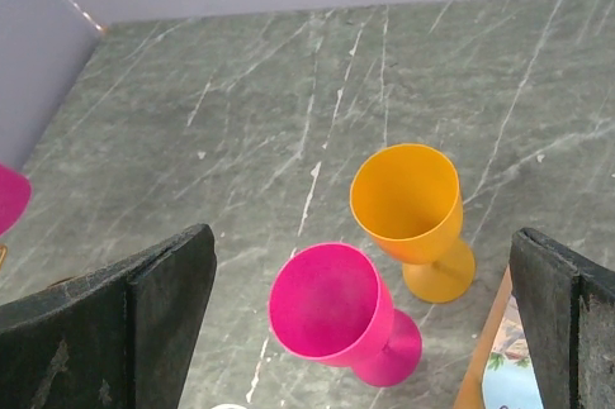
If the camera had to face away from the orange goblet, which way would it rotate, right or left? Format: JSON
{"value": "left"}

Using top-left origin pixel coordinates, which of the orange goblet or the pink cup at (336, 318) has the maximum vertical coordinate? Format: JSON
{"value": "the pink cup"}

